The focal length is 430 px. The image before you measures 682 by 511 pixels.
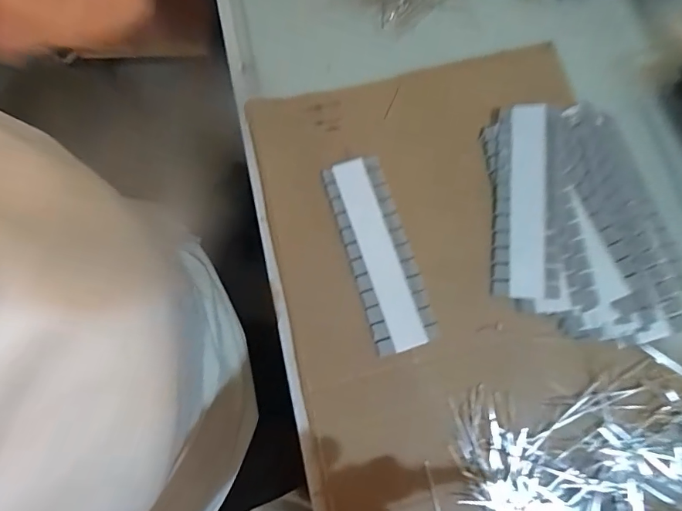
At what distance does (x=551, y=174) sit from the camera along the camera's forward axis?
0.875 ft

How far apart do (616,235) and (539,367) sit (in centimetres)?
9.5

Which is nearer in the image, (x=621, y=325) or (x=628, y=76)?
(x=621, y=325)

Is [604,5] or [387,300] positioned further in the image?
[604,5]

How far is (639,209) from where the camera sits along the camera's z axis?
0.263 m

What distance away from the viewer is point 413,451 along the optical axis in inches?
9.91

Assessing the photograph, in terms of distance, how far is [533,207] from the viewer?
0.883 feet

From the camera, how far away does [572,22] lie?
30.6 centimetres

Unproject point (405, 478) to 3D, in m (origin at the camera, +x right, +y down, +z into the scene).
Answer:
(0.038, 0.130, 0.250)

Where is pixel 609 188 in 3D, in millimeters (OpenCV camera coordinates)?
(173, -43, 262)

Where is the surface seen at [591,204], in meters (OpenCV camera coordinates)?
(0.158, -0.032, 0.258)

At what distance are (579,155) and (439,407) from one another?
7.19 inches

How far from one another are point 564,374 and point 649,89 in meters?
0.215

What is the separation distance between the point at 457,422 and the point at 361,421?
0.186 ft

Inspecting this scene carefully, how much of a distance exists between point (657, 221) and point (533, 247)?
0.085 metres

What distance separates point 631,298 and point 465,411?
0.121 m

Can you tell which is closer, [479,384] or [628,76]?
[479,384]

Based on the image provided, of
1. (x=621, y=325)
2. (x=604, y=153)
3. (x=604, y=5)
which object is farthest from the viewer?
(x=604, y=5)

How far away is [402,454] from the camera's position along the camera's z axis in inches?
9.93

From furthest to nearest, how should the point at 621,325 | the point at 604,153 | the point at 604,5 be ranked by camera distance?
the point at 604,5
the point at 604,153
the point at 621,325

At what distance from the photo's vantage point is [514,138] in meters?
0.276

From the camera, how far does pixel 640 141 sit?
0.282m

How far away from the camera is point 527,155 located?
0.893 ft
